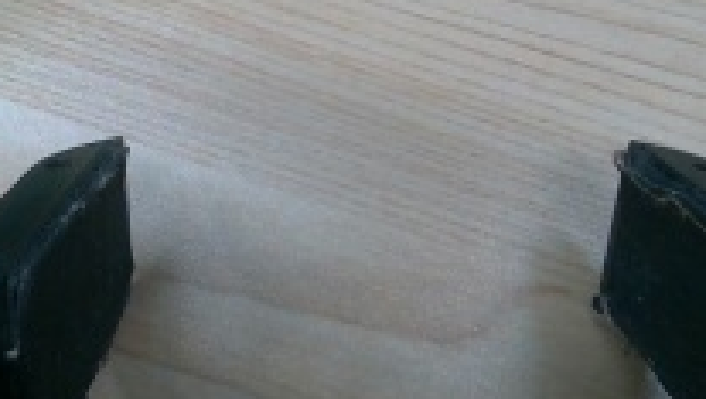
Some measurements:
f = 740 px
* **the spot at (x=35, y=260) range from camera (centimeters):** 6.4
* **camera-nearest of the spot at (x=339, y=22) and the spot at (x=417, y=397):** spot at (x=417, y=397)
* **the spot at (x=35, y=260) / the spot at (x=339, y=22) distance (centimeters):** 7.8
* **distance camera to the spot at (x=32, y=110) (centimeters):** 11.6
